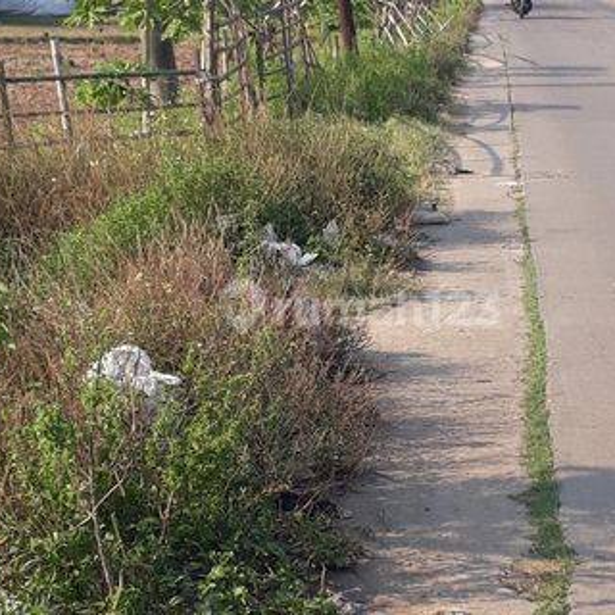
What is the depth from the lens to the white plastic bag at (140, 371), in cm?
594.5
